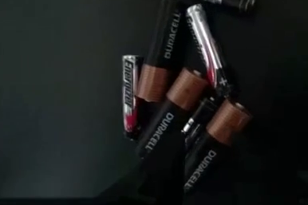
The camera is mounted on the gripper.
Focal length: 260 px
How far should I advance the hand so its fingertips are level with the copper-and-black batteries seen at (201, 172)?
0.6 cm
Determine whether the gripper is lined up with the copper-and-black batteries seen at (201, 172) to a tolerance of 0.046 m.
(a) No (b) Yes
(b) Yes
